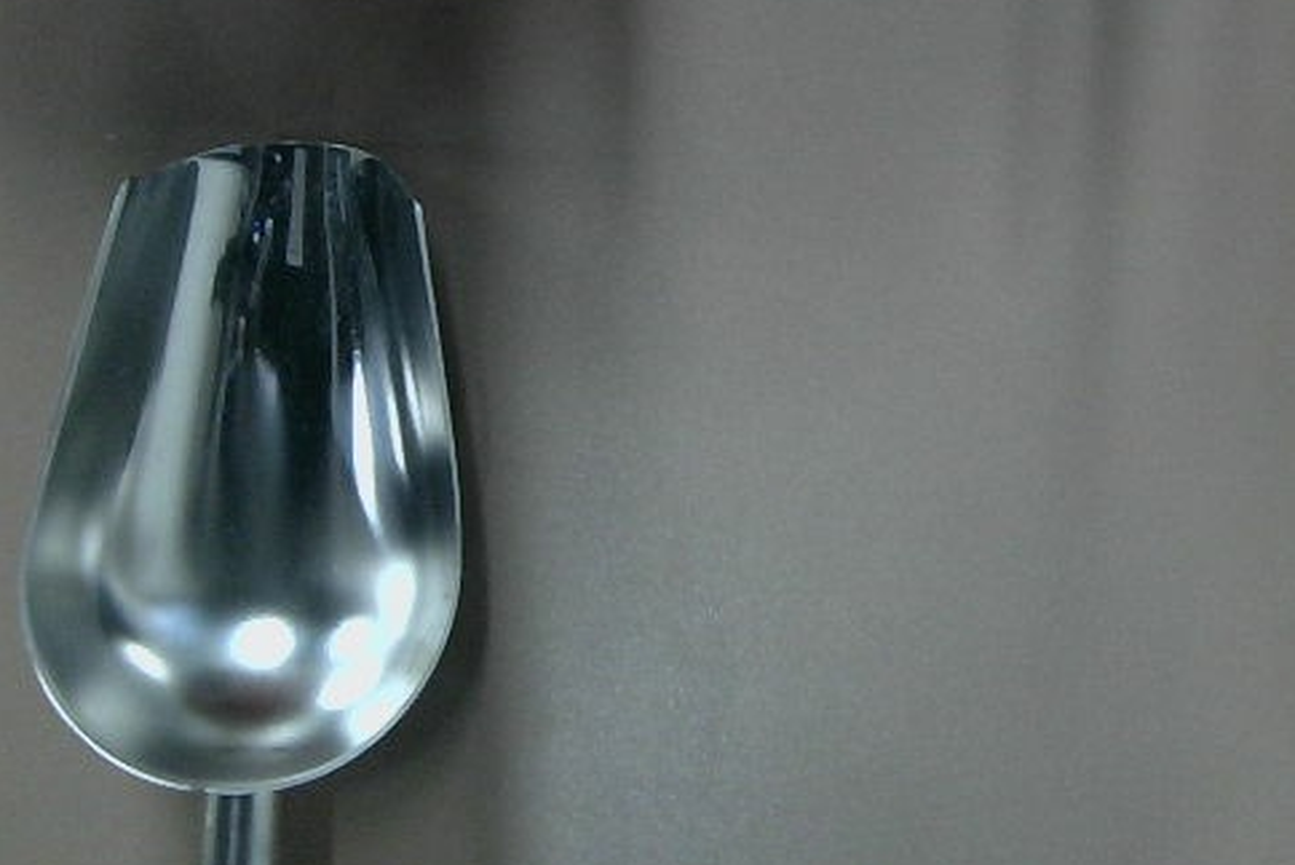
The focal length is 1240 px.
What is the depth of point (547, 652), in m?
0.327
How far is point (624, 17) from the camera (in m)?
0.310
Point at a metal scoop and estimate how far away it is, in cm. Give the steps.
Location: (244, 558)
Edge pixels: (189, 789), (345, 149)
Size in pixels = √((345 - 189)² + (789 - 149)²) = 659 px
Real size ≈ 15.4 cm
Distance from the camera = focal length × real size / size in pixels = 1240 × 15.4 / 659 = 29.0 cm
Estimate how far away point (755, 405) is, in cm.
32.3
